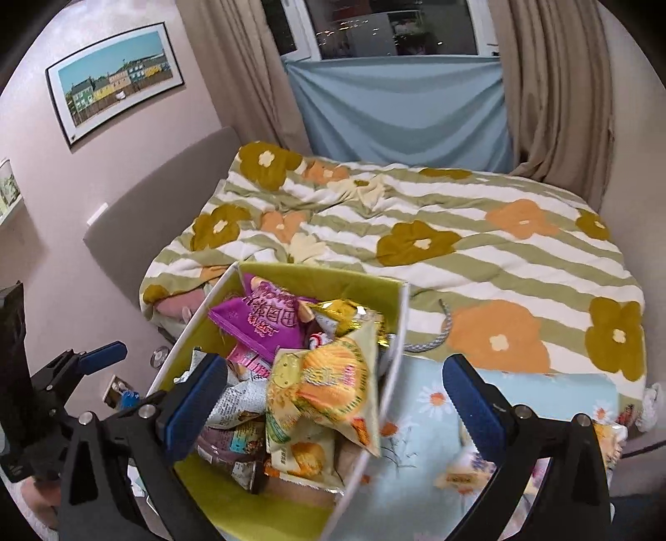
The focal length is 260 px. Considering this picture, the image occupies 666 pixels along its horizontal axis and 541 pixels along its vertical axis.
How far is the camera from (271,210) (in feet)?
3.439

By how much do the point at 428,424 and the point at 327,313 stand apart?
0.189 meters

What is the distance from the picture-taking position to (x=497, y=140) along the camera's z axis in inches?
38.41

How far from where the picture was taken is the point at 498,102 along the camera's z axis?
816mm

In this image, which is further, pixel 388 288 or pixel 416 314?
pixel 416 314

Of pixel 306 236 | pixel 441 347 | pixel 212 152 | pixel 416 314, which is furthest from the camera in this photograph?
pixel 212 152

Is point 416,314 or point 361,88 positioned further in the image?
point 361,88

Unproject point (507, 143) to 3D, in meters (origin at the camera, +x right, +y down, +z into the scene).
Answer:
(0.910, -0.737, 0.957)

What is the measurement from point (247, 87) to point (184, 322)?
47.47 inches

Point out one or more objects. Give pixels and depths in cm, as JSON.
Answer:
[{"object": "bed", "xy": [479, 233], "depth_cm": 68.0}, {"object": "pale blue daisy cloth", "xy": [433, 420], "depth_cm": 26.5}, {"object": "yellow chip bag", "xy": [333, 383], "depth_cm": 17.9}]

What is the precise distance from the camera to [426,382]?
0.301 m

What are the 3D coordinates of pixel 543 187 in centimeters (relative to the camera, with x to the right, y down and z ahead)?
(92.4, -42.8, 77.8)

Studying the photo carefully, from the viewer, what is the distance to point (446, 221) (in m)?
0.771

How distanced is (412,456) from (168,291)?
0.837 meters

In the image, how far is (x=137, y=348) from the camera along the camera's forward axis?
0.993 m

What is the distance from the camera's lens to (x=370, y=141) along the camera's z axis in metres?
1.288

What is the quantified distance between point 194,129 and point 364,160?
102.7 cm

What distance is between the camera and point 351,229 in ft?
2.798
